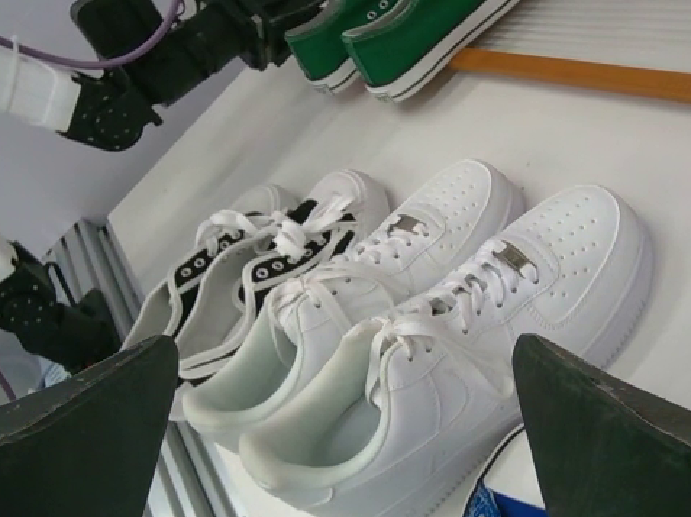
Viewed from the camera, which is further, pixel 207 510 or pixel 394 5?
pixel 394 5

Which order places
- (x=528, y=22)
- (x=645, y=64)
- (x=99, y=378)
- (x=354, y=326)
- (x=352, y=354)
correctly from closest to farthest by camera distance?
(x=99, y=378) → (x=352, y=354) → (x=354, y=326) → (x=645, y=64) → (x=528, y=22)

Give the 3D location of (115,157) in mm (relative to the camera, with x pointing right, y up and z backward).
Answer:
(-359, 158, -892)

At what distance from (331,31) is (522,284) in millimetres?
373

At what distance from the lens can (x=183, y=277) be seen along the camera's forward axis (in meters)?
0.505

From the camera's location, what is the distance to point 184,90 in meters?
0.588

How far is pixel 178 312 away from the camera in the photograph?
0.486 meters

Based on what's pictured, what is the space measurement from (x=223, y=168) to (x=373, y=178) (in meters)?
0.256

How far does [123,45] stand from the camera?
0.536m

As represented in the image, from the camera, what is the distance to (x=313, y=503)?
310mm

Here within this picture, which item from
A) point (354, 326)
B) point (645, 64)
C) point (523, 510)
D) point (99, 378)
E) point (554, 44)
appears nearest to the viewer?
point (99, 378)

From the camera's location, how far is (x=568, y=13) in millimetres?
522

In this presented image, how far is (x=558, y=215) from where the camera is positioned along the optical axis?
1.157 feet

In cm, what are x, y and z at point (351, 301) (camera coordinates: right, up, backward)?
(0.4, -2.8, -36.6)

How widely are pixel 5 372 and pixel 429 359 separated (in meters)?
0.689

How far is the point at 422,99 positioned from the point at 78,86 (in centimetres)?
32.8

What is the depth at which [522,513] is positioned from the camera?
0.285 metres

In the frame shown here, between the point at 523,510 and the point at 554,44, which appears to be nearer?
the point at 523,510

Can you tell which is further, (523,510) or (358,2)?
(358,2)

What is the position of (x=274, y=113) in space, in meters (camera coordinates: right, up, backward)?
(-0.091, 0.185, -0.733)

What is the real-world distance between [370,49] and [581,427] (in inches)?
18.90

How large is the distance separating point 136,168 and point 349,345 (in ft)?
2.303

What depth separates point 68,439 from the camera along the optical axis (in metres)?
0.091
